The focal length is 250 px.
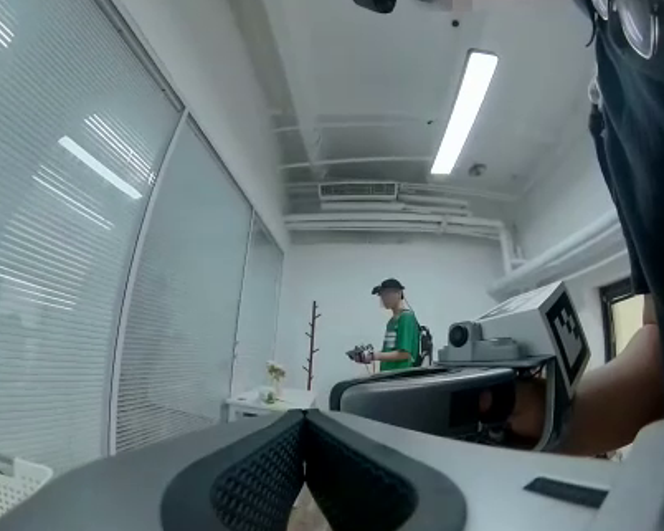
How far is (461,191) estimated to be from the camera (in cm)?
297.0

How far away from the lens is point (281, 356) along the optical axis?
2.630 m

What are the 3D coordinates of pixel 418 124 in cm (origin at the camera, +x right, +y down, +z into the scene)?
(91.4, -145.3, 239.8)

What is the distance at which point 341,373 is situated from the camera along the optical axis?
8.630 ft

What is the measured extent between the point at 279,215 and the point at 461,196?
2274 mm

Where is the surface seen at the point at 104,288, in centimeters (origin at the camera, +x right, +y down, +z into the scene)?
(-84.8, 7.2, 71.1)

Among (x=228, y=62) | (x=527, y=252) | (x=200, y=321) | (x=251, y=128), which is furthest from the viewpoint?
(x=527, y=252)

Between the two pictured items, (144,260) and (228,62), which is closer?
(144,260)

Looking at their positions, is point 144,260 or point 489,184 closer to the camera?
point 144,260

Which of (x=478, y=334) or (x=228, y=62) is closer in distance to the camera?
(x=478, y=334)

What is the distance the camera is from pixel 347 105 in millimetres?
2288

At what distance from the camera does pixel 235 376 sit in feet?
5.516

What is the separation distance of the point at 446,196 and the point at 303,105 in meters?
1.987

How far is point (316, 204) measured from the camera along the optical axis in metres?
3.311

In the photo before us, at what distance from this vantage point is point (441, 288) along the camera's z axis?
9.688ft

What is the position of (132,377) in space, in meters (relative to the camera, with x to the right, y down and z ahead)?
(-0.832, 0.468, 0.790)

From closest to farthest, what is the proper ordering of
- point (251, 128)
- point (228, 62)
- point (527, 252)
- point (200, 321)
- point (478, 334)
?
point (478, 334) < point (200, 321) < point (228, 62) < point (251, 128) < point (527, 252)

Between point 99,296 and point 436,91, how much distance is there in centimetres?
286.1

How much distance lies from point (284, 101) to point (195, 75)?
132.5 cm

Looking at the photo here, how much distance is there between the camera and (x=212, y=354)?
4.641ft

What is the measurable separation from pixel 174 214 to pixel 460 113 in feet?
6.602

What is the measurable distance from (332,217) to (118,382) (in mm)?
2735

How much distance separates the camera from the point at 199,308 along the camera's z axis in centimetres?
131.2
